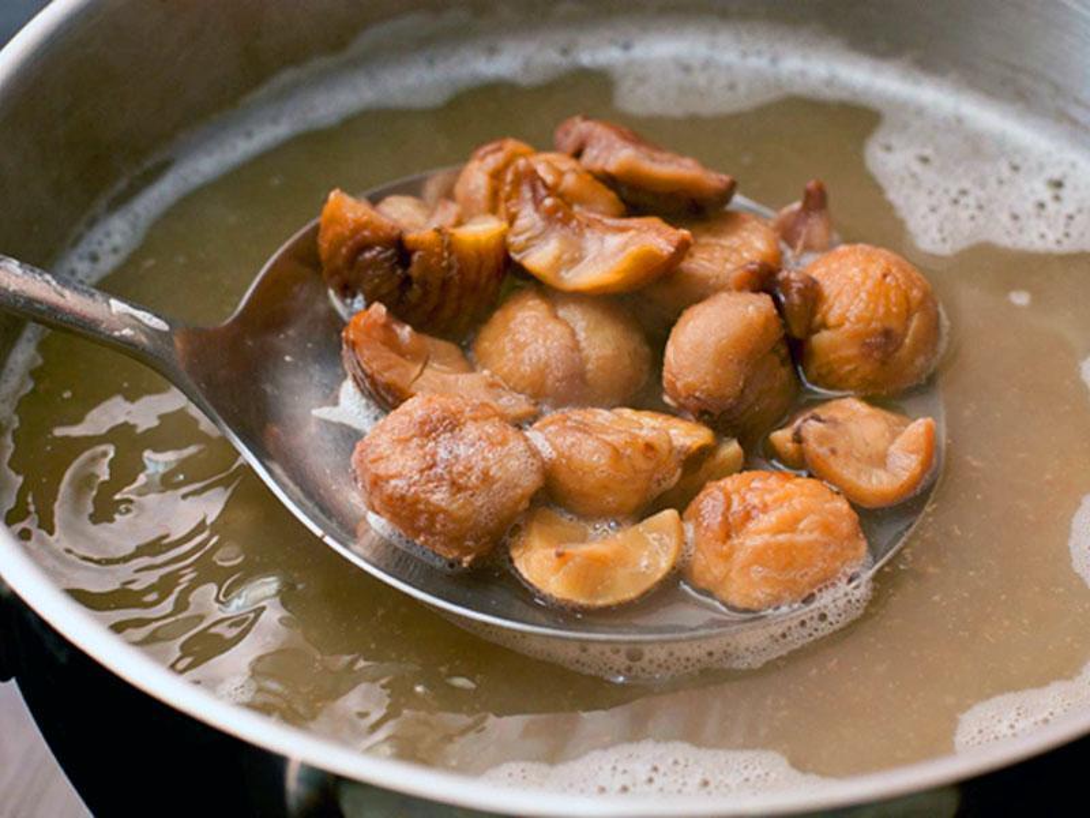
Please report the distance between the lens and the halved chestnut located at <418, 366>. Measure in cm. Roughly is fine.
Around 29 centimetres.
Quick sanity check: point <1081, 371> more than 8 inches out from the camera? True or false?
true
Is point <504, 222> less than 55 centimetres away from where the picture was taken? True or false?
true
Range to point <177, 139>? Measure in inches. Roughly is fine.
It's roughly 14 inches from the lens.
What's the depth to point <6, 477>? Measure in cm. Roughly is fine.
That's 29 centimetres.
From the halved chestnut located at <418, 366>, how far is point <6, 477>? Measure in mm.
roughly 61 millimetres
